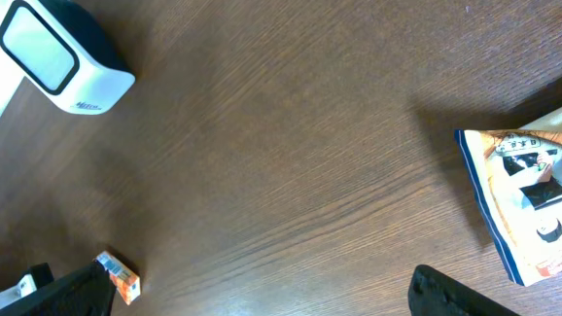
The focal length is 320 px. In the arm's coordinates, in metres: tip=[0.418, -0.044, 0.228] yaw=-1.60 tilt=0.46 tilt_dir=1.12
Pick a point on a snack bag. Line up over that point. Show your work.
Snack bag: pixel (518, 159)
Where the gripper would land: (359, 146)
Offset right in the image ≈ 0.110 m
Offset up in the image ≈ 0.009 m (measured in the arm's xy plane; from this camera angle, the point appears below the landing spot)
Image right, in the arm's axes = (cos(yaw), sin(yaw)) = (cos(-1.60), sin(-1.60)) = (-0.029, -1.000)
Image up, in the arm's axes = (-sin(yaw), cos(yaw)) = (1.000, -0.029)
Move = offset right × image right + offset up × image up = 0.110 × (-0.029, -1.000) + 0.009 × (1.000, -0.029) = (0.006, -0.110) m
New position = tip + move = (0.418, -0.044) + (0.006, -0.110) = (0.424, -0.154) m
Distance to move = √(0.006² + (-0.110)²) = 0.110 m
Lined up before the move (within 0.02 m)? 0.110 ≥ 0.02, so no
